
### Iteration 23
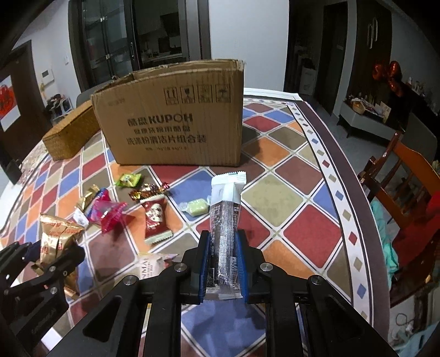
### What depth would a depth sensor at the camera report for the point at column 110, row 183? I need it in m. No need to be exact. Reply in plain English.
From where the picture was taken, the point at column 110, row 183 is about 0.26 m away.

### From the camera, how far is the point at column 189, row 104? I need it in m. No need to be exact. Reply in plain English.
The distance from the camera to the point at column 189, row 104 is 0.19 m.


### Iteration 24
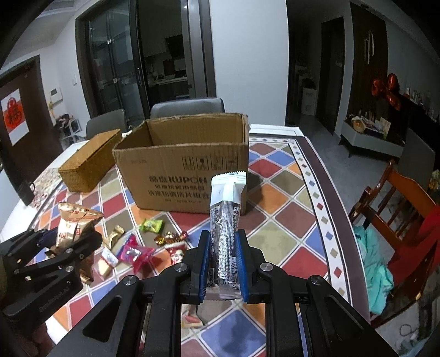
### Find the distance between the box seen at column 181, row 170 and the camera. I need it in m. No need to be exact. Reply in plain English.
The photo places the box seen at column 181, row 170 at a depth of 0.25 m.


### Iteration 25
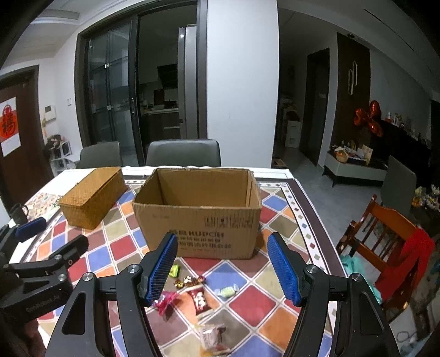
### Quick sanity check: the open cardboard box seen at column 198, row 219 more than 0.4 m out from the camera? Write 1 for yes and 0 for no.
0

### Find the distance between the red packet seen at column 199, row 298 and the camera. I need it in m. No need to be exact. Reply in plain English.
The red packet seen at column 199, row 298 is at a depth of 0.25 m.

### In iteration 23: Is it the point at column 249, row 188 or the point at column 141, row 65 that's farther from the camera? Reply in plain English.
Of the point at column 249, row 188 and the point at column 141, row 65, the more distant from the viewpoint is the point at column 141, row 65.

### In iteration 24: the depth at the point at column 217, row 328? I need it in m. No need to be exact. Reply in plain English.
The camera depth at the point at column 217, row 328 is 0.17 m.

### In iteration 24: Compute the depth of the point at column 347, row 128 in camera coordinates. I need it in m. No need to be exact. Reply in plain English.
The camera sees the point at column 347, row 128 at a depth of 1.70 m.

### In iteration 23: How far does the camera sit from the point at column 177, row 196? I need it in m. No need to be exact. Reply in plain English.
The camera is separated from the point at column 177, row 196 by 0.23 m.

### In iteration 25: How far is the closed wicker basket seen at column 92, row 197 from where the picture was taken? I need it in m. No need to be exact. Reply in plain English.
Looking through the camera, the closed wicker basket seen at column 92, row 197 is about 0.39 m away.

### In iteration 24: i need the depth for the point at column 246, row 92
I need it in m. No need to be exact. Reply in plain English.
The camera's distance to the point at column 246, row 92 comes out to 1.21 m.

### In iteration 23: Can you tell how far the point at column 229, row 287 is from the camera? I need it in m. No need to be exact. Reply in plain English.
Relative to the camera, the point at column 229, row 287 sits at a depth of 0.09 m.

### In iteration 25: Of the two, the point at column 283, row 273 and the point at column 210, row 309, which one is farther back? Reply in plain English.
Depth comparison of the point at column 283, row 273 and the point at column 210, row 309: the farther is the point at column 210, row 309.

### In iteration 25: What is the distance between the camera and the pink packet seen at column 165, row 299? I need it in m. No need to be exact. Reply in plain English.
The photo places the pink packet seen at column 165, row 299 at a depth of 0.24 m.

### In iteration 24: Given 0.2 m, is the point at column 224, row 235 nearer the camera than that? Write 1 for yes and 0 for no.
1

